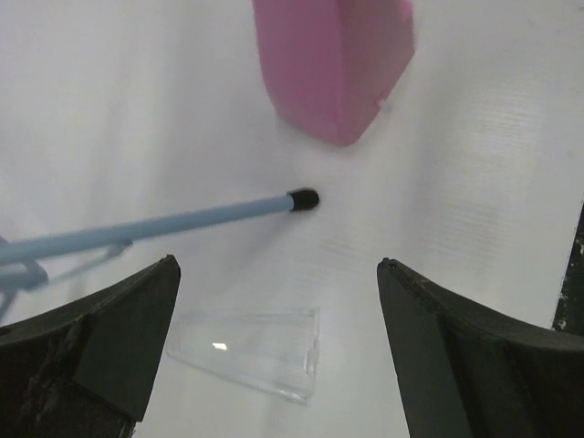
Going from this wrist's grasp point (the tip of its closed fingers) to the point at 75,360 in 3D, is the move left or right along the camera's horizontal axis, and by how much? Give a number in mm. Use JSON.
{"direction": "left", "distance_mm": 42}

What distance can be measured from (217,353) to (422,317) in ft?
0.890

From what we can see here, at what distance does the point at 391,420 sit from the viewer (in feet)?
0.975

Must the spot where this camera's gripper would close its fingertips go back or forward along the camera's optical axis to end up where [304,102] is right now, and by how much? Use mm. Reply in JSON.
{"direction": "forward", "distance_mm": 119}

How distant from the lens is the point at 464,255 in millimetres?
293

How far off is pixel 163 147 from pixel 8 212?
19.5 centimetres

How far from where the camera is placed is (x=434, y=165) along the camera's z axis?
11.83 inches

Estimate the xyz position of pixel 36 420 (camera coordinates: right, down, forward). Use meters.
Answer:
(-0.050, 0.038, 0.069)

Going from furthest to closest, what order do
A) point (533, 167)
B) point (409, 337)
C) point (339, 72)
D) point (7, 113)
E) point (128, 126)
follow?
point (7, 113), point (128, 126), point (533, 167), point (339, 72), point (409, 337)

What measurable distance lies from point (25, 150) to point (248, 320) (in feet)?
1.010

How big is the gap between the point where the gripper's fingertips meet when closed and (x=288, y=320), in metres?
0.182

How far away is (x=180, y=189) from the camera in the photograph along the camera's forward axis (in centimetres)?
34.6

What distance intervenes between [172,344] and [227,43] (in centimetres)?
29.4

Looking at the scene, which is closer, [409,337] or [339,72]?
[409,337]

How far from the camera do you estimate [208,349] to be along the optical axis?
1.089 ft

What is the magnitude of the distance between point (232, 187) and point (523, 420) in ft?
0.980

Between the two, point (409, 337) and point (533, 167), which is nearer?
point (409, 337)

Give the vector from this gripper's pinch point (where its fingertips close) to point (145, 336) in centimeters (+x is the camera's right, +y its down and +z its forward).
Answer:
(-4.2, 1.8, -3.3)

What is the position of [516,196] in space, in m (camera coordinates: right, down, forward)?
(0.180, -0.022, 0.287)

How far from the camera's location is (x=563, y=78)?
0.932ft

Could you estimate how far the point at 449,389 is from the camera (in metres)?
0.083

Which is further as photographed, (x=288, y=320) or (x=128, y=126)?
(x=128, y=126)

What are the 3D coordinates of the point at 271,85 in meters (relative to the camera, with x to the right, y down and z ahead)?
(-0.017, -0.105, 0.270)

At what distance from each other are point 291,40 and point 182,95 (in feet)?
0.578

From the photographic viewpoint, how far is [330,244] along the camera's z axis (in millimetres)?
314

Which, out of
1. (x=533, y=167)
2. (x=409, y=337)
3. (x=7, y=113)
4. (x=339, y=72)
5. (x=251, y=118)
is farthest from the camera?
(x=7, y=113)

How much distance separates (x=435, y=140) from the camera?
11.86 inches
